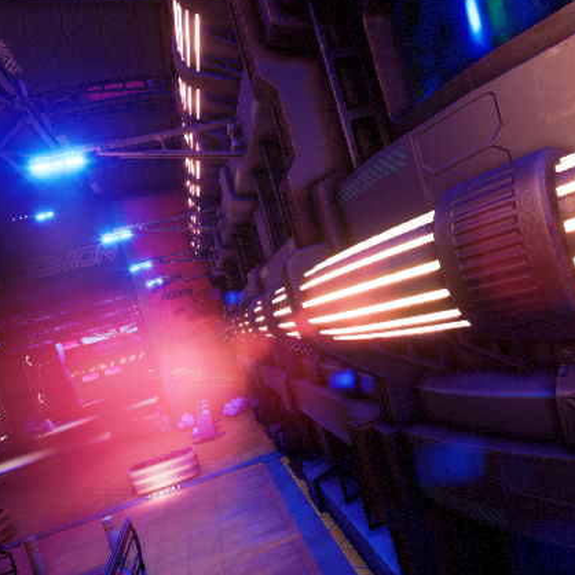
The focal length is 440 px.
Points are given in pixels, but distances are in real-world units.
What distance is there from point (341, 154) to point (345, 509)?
608 centimetres

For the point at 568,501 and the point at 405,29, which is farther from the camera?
the point at 405,29

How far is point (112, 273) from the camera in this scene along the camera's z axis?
25.0 metres

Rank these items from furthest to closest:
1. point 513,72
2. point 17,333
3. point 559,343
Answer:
point 17,333 > point 559,343 > point 513,72

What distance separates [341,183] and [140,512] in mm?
11856

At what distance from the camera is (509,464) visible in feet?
9.97

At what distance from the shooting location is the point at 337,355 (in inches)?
163

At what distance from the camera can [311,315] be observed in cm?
403

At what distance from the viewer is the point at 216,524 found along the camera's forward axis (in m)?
9.88

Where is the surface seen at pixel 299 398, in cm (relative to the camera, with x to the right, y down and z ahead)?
(23, 227, 870)

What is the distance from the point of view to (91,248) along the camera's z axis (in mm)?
24978

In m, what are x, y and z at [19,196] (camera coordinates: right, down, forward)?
(-14.86, -4.93, 24.86)

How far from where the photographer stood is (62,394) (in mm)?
49286

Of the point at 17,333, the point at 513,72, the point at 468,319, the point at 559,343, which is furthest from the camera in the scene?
the point at 17,333

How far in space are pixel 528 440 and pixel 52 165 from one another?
7217mm

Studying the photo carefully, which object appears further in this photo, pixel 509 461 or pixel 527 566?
pixel 527 566

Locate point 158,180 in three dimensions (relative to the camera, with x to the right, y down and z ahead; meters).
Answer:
(-6.56, -5.28, 23.02)

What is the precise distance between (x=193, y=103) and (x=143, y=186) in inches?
607

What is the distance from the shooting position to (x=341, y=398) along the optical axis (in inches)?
240

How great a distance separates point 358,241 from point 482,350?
1.54 metres

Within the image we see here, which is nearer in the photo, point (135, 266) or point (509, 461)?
point (509, 461)

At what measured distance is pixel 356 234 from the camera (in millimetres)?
4028

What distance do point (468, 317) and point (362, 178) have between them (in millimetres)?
1758
